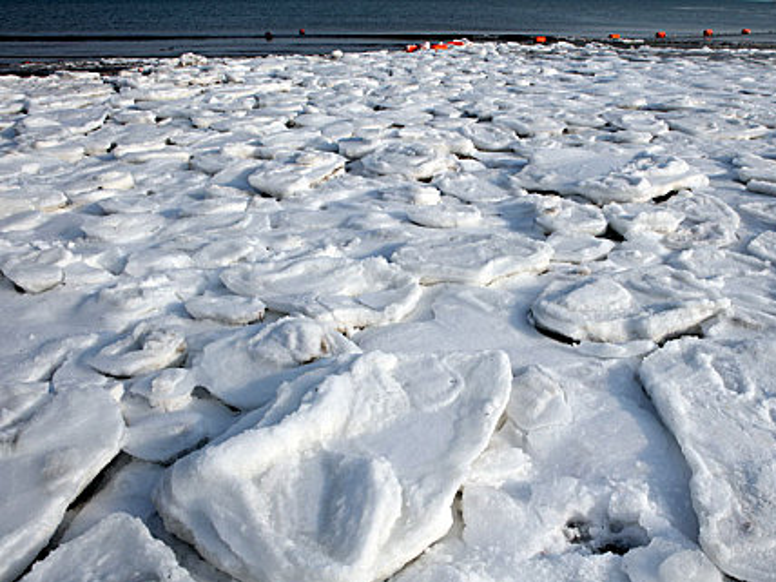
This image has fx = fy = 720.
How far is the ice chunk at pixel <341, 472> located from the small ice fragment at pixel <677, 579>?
0.91 m

